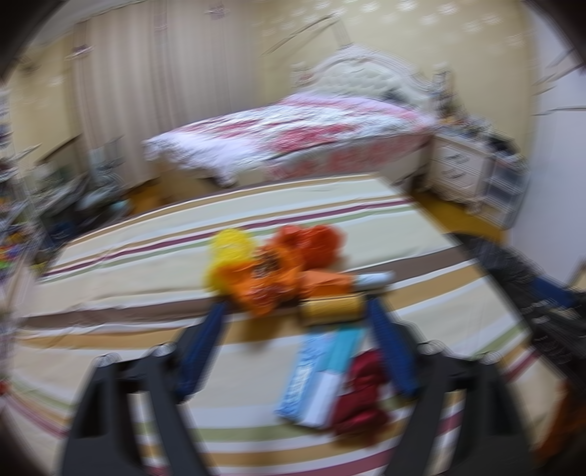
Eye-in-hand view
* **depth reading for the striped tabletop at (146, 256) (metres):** 0.277
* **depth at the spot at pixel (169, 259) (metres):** 0.270
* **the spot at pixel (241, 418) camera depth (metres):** 0.126
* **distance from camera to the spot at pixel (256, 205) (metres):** 0.360
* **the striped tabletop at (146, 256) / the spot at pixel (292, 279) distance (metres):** 0.234
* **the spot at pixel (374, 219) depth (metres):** 0.305
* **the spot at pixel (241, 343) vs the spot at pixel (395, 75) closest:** spot at pixel (241, 343)
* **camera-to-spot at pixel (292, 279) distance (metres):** 0.190
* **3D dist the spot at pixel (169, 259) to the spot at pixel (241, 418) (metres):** 0.222
